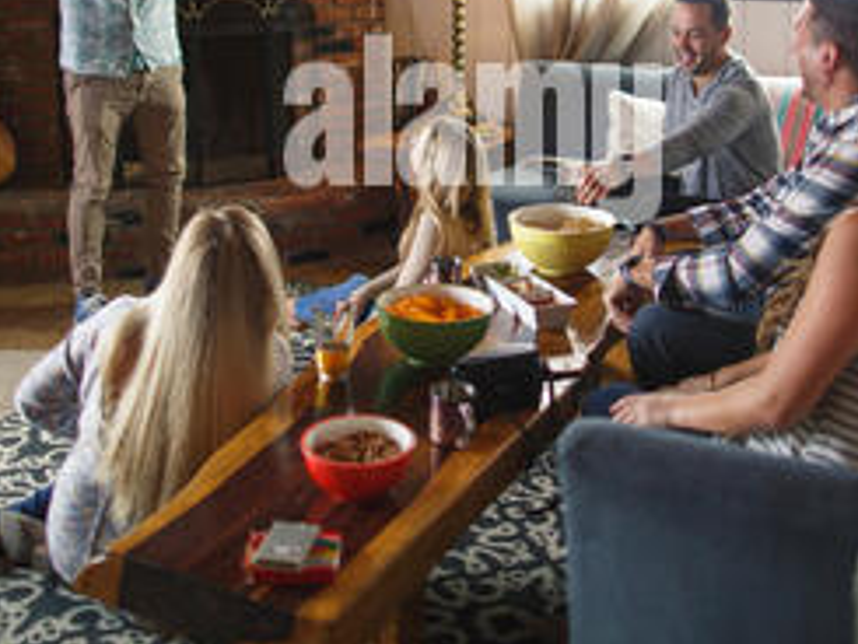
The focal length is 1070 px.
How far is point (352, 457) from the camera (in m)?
1.472
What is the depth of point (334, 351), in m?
1.771
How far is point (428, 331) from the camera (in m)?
1.773
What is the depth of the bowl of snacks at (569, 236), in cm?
228.5
